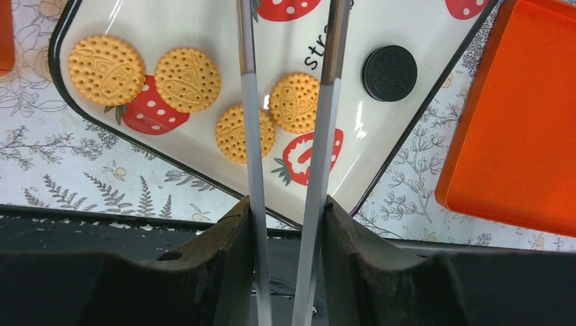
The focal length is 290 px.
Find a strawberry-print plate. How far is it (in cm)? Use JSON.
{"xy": [430, 26], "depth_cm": 25.1}
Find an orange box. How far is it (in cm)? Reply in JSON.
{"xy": [507, 183], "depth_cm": 30.3}
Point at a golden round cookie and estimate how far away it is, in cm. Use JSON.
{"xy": [106, 70], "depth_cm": 20.9}
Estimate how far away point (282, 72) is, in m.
0.239
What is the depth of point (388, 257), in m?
0.073
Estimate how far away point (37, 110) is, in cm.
22.1
